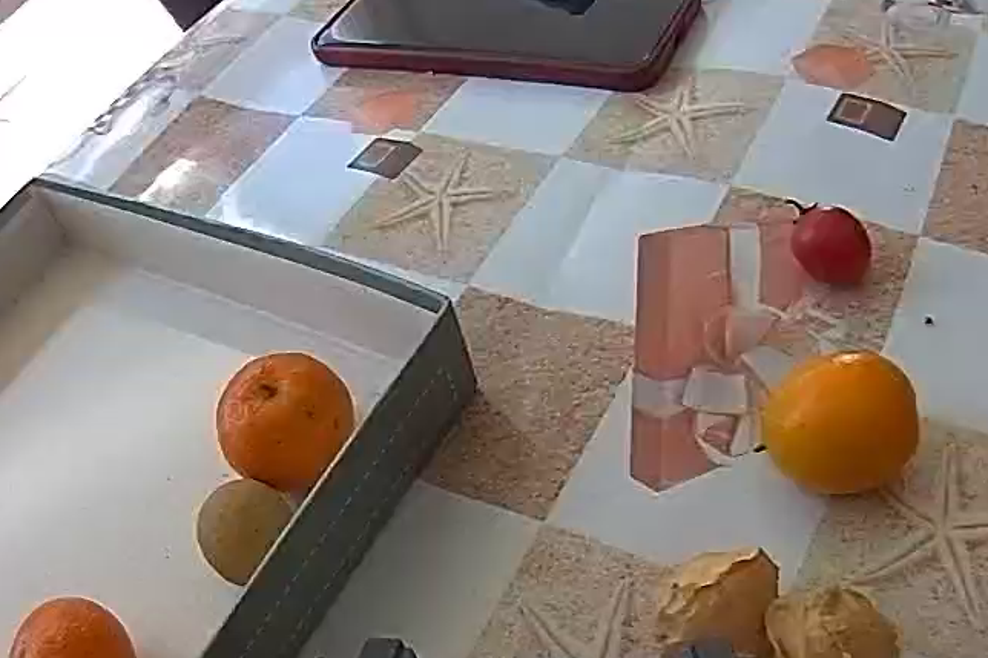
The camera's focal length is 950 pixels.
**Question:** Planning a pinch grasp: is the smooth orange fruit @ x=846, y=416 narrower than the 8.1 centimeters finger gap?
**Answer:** yes

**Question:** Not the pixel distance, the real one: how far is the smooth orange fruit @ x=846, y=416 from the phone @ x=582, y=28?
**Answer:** 22.0 centimeters

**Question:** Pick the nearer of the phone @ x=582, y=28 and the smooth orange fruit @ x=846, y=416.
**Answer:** the smooth orange fruit

